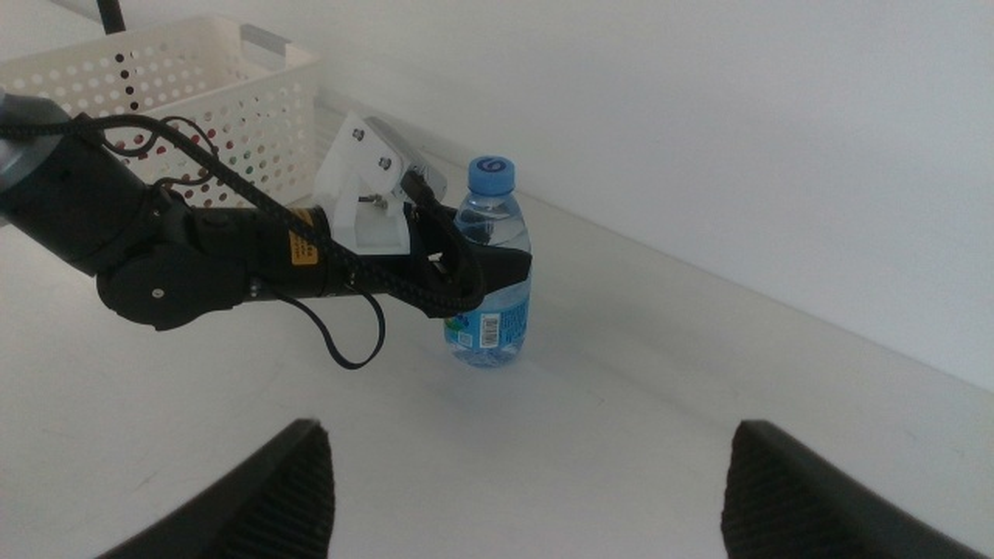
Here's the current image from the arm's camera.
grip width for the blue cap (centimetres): 3
